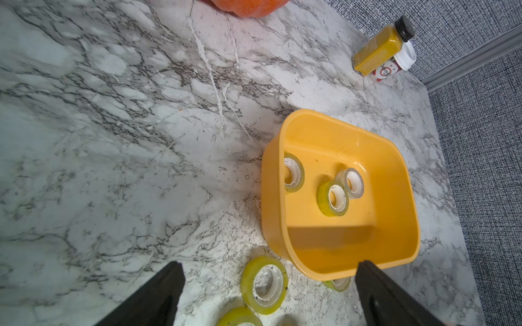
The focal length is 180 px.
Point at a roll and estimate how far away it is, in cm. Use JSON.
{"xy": [265, 303], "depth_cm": 17.6}
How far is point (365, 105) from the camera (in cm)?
38.4
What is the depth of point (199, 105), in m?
0.204
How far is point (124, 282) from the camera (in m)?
0.141
